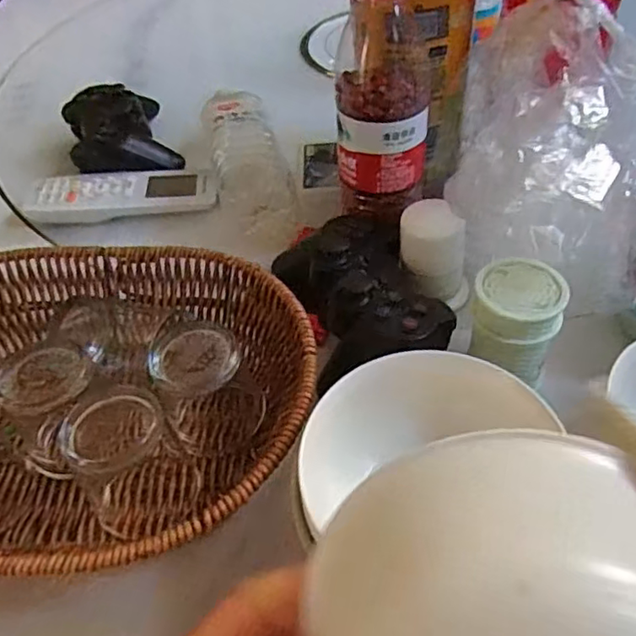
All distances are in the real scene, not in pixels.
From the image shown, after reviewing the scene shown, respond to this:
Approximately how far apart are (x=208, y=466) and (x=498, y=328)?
0.18 metres

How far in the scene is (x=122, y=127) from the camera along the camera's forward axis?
0.56 meters

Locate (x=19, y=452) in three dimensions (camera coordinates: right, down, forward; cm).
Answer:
(-16.5, 7.5, 34.0)

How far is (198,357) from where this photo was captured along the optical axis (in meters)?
0.31

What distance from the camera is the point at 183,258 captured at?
0.39m

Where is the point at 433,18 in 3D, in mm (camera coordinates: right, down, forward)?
(78, -201, 398)

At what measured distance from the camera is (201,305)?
1.273ft

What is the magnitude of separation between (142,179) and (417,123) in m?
0.27

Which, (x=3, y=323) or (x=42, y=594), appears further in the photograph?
(x=3, y=323)

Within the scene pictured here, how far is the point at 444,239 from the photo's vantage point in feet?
1.26

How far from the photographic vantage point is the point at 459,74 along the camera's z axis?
0.44m

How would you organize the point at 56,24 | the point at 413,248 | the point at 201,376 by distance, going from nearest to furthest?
the point at 201,376
the point at 413,248
the point at 56,24

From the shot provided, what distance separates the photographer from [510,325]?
319mm

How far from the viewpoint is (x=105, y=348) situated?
394 millimetres

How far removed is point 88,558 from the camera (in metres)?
0.25

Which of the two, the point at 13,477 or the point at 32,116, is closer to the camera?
the point at 13,477

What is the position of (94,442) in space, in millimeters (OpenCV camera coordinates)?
(-114, 63, 310)

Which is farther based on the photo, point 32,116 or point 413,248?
point 32,116

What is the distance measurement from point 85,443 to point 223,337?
0.287ft

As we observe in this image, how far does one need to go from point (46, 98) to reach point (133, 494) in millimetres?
608

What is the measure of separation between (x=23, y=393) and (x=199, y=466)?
9.7 cm

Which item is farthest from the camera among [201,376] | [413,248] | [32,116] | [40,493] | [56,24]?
[56,24]

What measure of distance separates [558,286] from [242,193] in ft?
0.82
